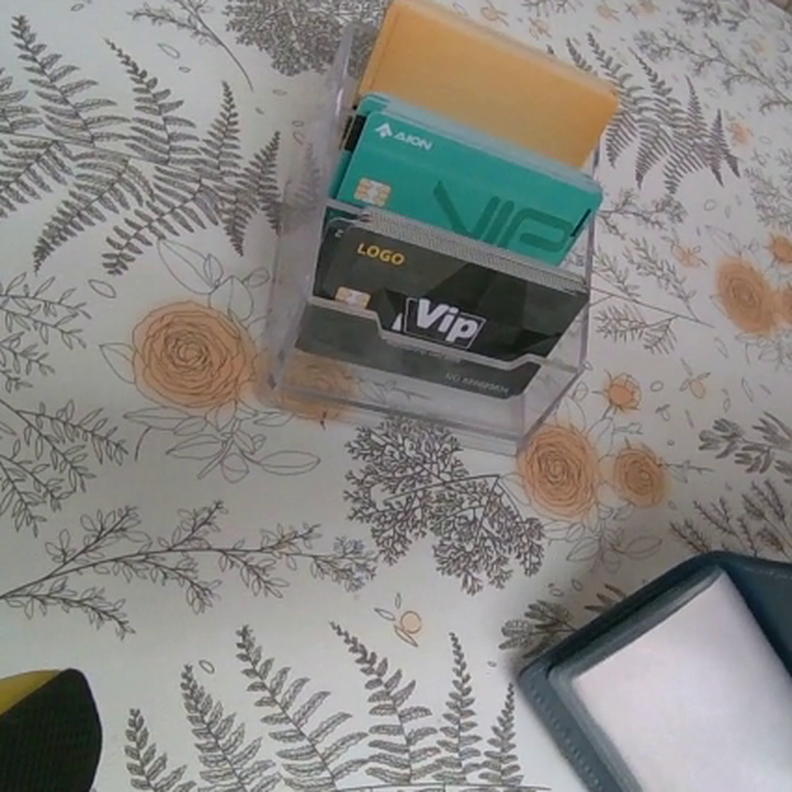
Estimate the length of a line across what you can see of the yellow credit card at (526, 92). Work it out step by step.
Real size ≈ 8.8 cm
Edges: (377, 42), (610, 120)
Size in pixels = √((610 - 377)² + (120 - 42)²) = 246 px
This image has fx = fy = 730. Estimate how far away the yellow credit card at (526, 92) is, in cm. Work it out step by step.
Depth = focal length × real size / size in pixels = 730 × 8.8 / 246 = 26.1 cm
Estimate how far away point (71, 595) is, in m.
0.206
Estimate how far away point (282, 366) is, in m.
0.239
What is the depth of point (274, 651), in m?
0.225
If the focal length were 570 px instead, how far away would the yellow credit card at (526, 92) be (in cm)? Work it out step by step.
Depth = focal length × real size / size in pixels = 570 × 8.8 / 246 = 20.4 cm
